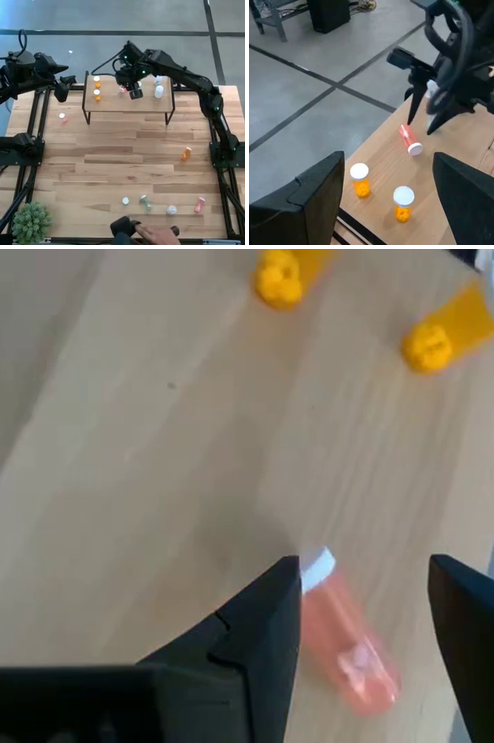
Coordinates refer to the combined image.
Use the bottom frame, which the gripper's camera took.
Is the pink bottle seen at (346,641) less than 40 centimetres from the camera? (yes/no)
yes

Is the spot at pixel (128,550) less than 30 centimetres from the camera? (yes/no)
yes

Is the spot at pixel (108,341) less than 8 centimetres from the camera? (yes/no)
no

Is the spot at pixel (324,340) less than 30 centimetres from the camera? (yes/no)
yes

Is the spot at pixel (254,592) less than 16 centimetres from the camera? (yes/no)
yes

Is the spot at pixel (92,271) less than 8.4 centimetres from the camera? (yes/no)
no

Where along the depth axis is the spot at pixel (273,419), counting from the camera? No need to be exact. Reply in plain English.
Roughly 17 centimetres.

